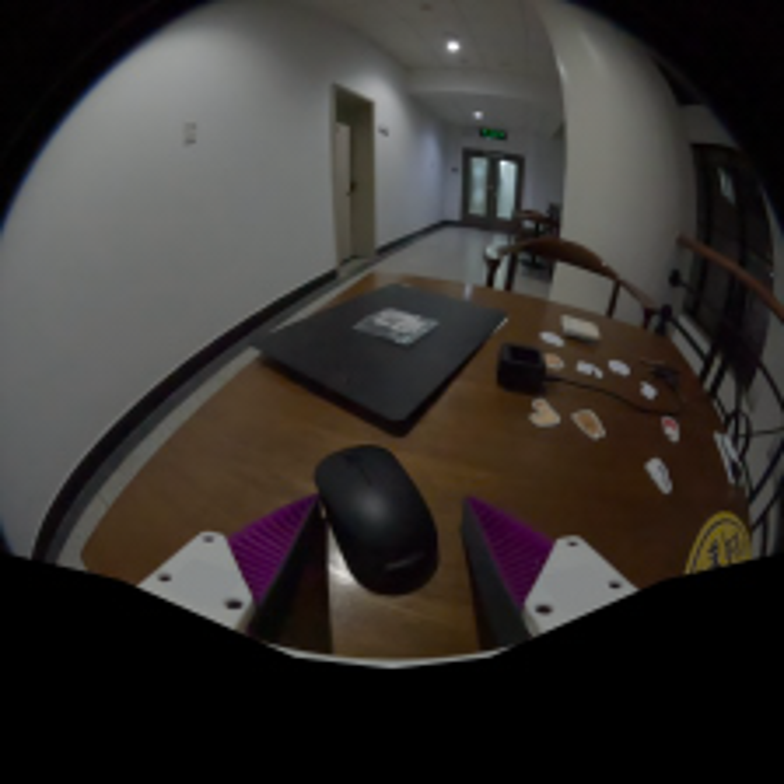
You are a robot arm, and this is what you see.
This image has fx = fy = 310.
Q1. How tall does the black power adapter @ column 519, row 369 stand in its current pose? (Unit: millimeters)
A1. 31 millimeters.

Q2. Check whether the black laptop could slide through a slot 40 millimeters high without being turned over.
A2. Yes.

